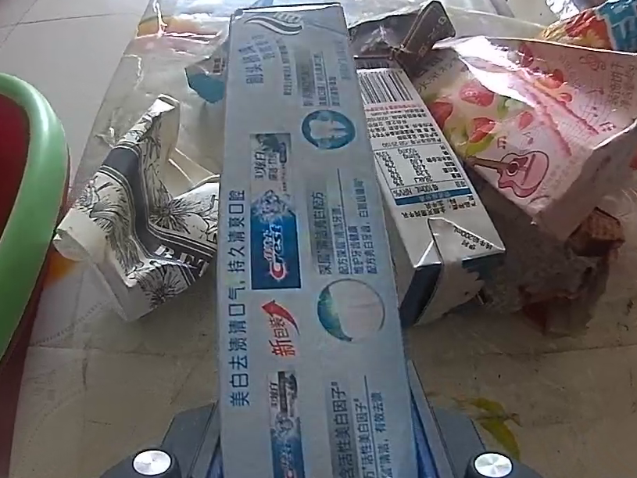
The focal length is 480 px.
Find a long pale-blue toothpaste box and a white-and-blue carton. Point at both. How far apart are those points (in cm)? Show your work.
Long pale-blue toothpaste box: pixel (309, 262), depth ≈ 10.0 cm
White-and-blue carton: pixel (426, 199), depth ≈ 17.4 cm
Difference in the image plane ≈ 4.6 cm
Depth difference = 17.4 - 10.0 = 7.4 cm
Total distance = √(difference in the image plane² + depth difference²) = √(4.6² + 7.4²) = 8.7 cm
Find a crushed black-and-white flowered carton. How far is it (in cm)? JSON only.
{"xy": [144, 231], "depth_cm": 18.2}
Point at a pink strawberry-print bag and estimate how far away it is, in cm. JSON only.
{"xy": [543, 121], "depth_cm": 16.0}
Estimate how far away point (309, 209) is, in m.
0.106
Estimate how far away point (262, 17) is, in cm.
13.5
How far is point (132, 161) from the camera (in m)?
0.174
